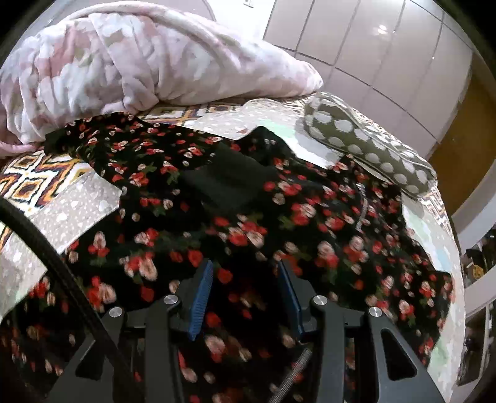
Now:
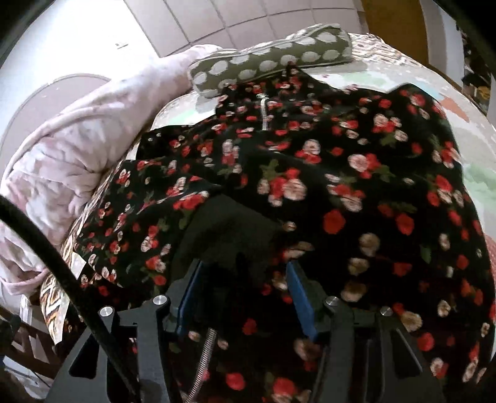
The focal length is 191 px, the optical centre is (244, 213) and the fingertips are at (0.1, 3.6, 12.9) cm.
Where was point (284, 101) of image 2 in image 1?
[377, 214]
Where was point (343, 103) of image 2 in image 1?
[406, 249]
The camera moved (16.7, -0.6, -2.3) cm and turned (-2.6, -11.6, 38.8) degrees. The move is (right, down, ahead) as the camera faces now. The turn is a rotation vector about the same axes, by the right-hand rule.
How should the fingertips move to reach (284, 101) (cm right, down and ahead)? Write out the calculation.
Same point in image 1: (377, 214)
Lens distortion: too large to triangulate
Depth by eye ≈ 24.4 cm
Right of the camera ≈ 5.8 cm
Down from the camera ≈ -16.6 cm
Offset = (right, down, depth) - fingertips = (5.8, -16.6, 24.4) - (0.1, 3.6, 12.9) = (5.7, -20.2, 11.5) cm
Between the fingers? no
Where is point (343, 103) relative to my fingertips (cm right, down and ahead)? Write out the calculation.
Same point in image 1: (406, 249)
Lens distortion: too large to triangulate
Depth by eye ≈ 19.9 cm
Right of the camera ≈ 13.2 cm
Down from the camera ≈ -14.7 cm
Offset = (right, down, depth) - fingertips = (13.2, -14.7, 19.9) - (0.1, 3.6, 12.9) = (13.1, -18.3, 7.0) cm
Between the fingers? no
